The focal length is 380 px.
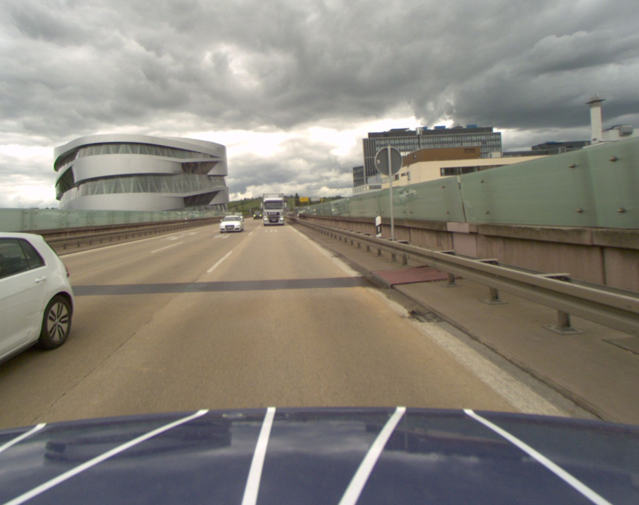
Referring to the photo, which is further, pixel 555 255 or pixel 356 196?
pixel 356 196

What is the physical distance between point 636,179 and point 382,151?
5.88 metres

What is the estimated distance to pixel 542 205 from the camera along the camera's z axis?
6154 millimetres

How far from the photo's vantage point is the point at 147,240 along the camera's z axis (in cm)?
2451

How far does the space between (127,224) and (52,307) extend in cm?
2578

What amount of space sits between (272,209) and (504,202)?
38.2m

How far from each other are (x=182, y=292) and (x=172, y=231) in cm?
2907

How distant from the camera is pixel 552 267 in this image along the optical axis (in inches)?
240

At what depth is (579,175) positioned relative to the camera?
5.33 meters

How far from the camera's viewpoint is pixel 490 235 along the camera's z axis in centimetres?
734

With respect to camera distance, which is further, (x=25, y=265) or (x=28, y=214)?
(x=28, y=214)

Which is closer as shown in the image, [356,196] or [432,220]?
[432,220]

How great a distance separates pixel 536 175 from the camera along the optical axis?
6212 mm

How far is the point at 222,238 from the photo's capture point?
2515 centimetres

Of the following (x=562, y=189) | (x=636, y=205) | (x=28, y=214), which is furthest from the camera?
(x=28, y=214)

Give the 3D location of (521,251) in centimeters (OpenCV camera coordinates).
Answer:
(321, -4, 677)

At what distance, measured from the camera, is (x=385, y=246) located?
31.7 ft

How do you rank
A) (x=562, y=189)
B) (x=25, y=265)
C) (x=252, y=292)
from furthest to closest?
(x=252, y=292) > (x=562, y=189) > (x=25, y=265)

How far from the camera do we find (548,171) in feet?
19.4

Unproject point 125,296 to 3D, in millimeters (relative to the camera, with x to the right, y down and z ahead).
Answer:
(-4164, 930, 7798)

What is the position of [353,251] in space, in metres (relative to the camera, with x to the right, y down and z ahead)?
(1.06, -0.07, 13.66)

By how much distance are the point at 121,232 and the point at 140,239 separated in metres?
2.31

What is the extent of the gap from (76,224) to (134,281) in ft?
45.3
